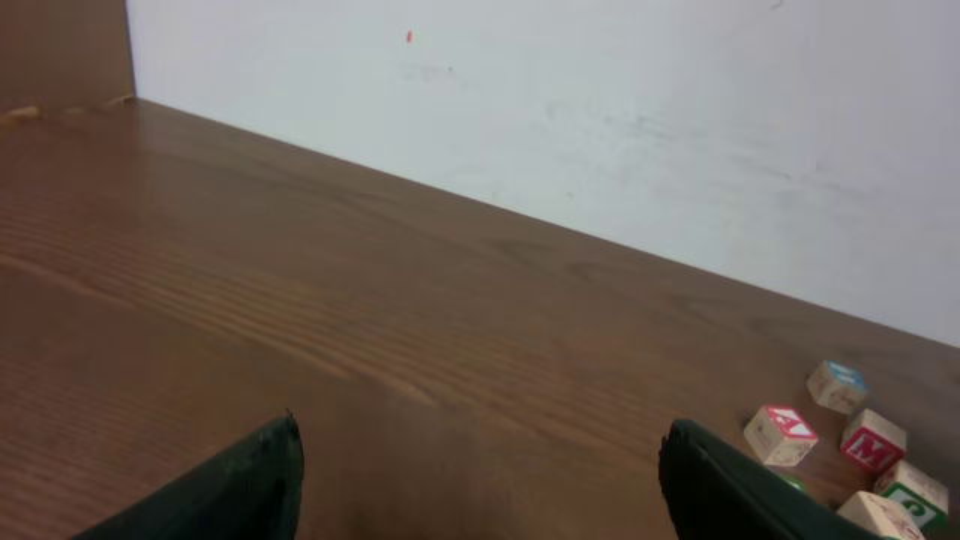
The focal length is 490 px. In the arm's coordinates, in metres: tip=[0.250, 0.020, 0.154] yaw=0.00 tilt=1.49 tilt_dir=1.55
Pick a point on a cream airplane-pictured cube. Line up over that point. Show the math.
Cream airplane-pictured cube: at (782, 437)
Going straight down, the gripper lands: below the image
Offset right in the image: about 0.249 m
Offset up in the image: about 0.164 m
Image right, in the arm's axes = (cos(yaw), sin(yaw)) = (cos(0.00), sin(0.00)) = (1.000, 0.000)
Image up, in the arm's axes = (-sin(yaw), cos(yaw)) = (0.000, 1.000)
Move = offset right * image right + offset up * image up = 0.249 * (1.000, 0.000) + 0.164 * (0.000, 1.000) = (0.249, 0.164) m
Target = tip + move = (0.250, 0.020) + (0.249, 0.164) = (0.499, 0.184) m
Distance to move = sqrt(0.249^2 + 0.164^2) = 0.298 m
Lined up before moving (within 0.02 m)? 0.298 >= 0.02, so no
